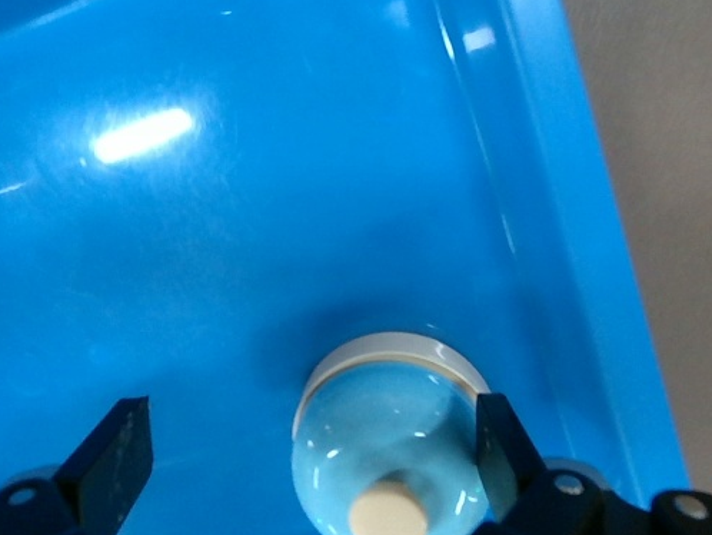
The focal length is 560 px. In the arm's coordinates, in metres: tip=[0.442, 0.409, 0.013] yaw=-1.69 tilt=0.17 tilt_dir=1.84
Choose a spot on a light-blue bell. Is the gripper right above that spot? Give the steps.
Light-blue bell: pixel (389, 445)
Spot straight below the gripper: (312, 405)
Offset right in the image ≈ 0.024 m
Offset up in the image ≈ 0.002 m
Image right, in the arm's axes = (cos(yaw), sin(yaw)) = (cos(-1.69), sin(-1.69)) = (-0.119, -0.993)
Image up, in the arm's axes = (-sin(yaw), cos(yaw)) = (0.993, -0.119)
Move = offset right × image right + offset up × image up = 0.024 × (-0.119, -0.993) + 0.002 × (0.993, -0.119) = (-0.001, -0.024) m
New position = tip + move = (0.442, 0.409) + (-0.001, -0.024) = (0.441, 0.385) m
Distance to move = √((-0.001)² + (-0.024)²) = 0.024 m
Lined up (within 0.02 m)? 0.024 ≥ 0.02, so no
